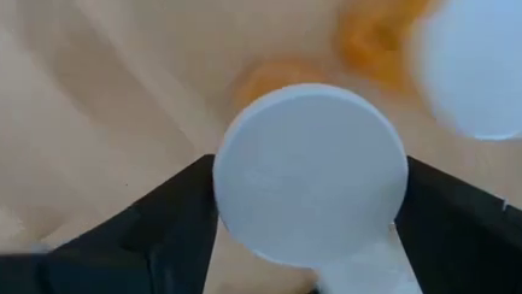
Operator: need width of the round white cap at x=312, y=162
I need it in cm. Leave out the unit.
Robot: 4.5
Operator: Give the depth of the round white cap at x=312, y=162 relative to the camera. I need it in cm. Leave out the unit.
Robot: 8.7
